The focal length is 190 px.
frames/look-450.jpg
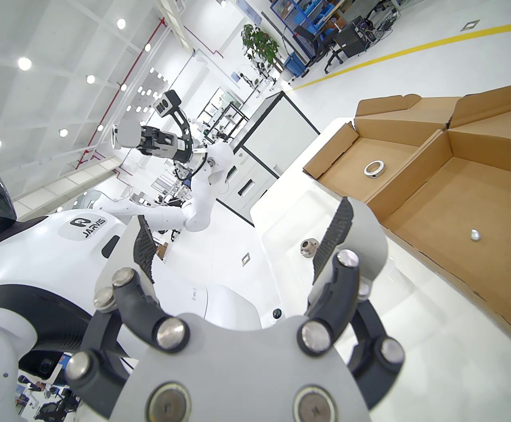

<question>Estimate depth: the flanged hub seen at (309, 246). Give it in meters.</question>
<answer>0.50</answer>
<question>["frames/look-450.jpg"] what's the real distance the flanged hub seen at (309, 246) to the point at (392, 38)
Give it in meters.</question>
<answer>3.52</answer>
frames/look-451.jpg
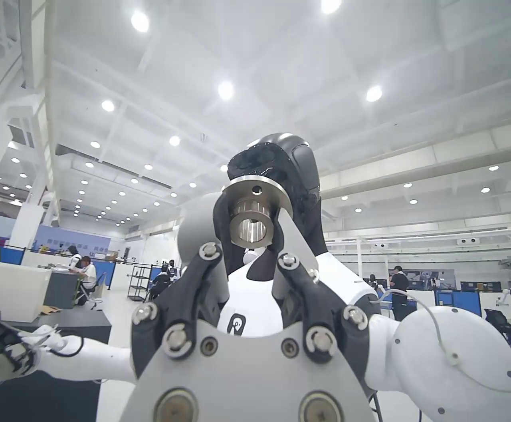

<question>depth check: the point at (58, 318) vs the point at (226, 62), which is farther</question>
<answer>point at (226, 62)</answer>
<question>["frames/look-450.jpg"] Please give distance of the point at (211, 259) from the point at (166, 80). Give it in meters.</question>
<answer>5.32</answer>
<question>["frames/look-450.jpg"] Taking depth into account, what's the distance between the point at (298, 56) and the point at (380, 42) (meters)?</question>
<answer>2.01</answer>
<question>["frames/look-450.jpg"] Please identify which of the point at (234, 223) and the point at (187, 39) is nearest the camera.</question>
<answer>point at (234, 223)</answer>
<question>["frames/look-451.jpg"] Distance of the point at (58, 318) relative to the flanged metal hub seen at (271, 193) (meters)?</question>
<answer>1.37</answer>
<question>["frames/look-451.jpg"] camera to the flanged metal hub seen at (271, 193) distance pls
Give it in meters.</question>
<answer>0.13</answer>
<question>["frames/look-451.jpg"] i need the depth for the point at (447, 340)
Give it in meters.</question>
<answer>0.18</answer>
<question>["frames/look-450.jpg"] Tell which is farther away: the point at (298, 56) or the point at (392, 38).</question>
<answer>point at (298, 56)</answer>
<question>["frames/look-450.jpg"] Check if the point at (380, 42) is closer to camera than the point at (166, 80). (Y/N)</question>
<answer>Y</answer>
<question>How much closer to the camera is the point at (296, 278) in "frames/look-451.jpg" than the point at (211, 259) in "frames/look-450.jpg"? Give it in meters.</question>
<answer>2.78</answer>
